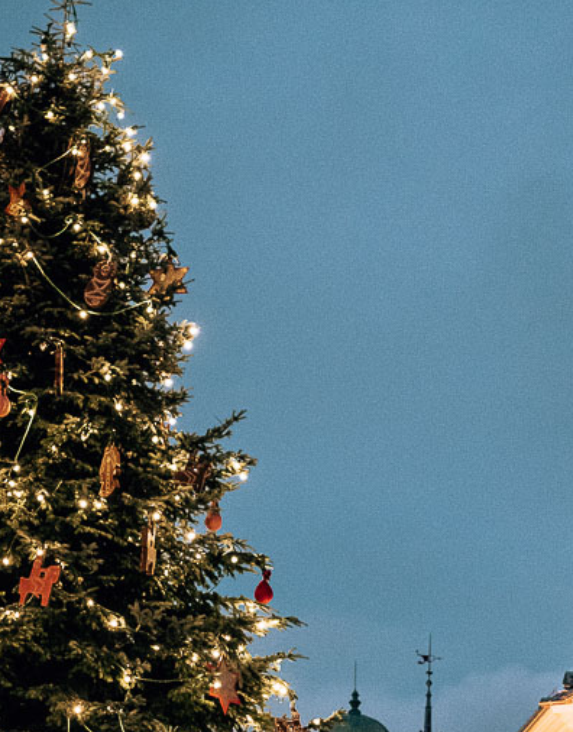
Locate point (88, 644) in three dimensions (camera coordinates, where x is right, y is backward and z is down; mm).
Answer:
(-1884, -17588, 2655)

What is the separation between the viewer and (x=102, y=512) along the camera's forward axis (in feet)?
60.8

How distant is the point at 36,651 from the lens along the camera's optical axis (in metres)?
17.6

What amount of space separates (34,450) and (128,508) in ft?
3.69

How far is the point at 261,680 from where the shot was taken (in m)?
18.8

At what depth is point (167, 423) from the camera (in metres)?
19.6

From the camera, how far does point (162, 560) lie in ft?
61.6

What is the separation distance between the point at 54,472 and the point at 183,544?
161cm

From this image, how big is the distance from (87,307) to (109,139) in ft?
7.08

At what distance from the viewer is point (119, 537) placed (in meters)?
18.4

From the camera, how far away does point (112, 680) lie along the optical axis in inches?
696

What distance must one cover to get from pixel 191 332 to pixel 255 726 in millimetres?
4264

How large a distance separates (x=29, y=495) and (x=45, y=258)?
281 centimetres

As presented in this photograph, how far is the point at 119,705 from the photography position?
17.4 metres

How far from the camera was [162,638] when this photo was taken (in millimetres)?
18491

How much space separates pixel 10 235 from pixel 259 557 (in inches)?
166

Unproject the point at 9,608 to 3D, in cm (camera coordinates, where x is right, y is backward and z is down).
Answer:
(-259, -1726, 226)

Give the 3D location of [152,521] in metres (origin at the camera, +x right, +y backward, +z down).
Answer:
(-1.33, -18.44, 1.55)
